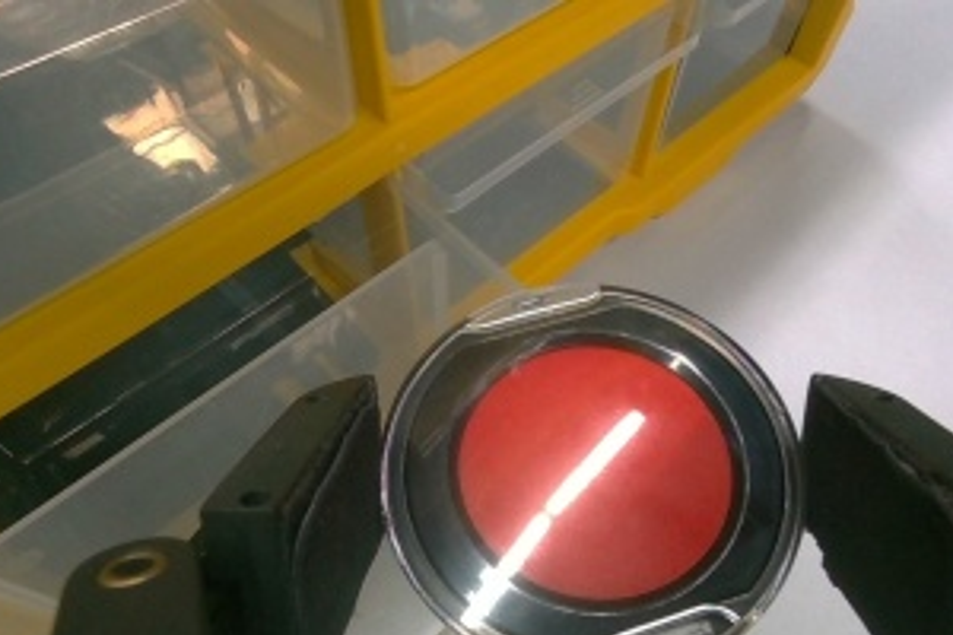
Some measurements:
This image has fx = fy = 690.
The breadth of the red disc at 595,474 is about 3 centimetres.
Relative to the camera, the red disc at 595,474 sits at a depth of 9 centimetres.
